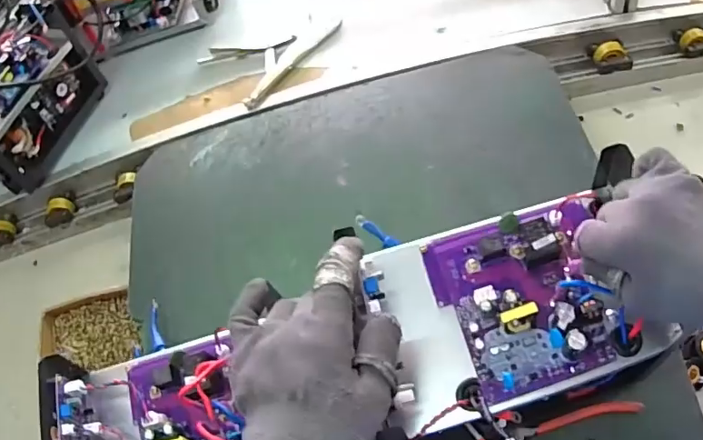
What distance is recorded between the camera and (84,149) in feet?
2.739

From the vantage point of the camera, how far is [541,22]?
0.729 m

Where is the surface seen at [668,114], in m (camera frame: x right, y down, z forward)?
(0.447, -0.154, 0.690)

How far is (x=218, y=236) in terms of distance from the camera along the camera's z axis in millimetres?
676

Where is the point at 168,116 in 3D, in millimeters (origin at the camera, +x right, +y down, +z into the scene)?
(-281, -156, 807)

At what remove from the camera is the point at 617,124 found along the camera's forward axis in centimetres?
70.3

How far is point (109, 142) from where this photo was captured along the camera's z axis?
0.829 meters

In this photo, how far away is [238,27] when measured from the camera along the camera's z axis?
2.851 feet

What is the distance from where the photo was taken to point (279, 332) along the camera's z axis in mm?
330

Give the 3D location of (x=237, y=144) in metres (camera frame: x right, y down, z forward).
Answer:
(-0.156, -0.102, 0.741)

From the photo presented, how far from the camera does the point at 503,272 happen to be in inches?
15.84

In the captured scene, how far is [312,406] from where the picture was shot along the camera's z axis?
293 millimetres
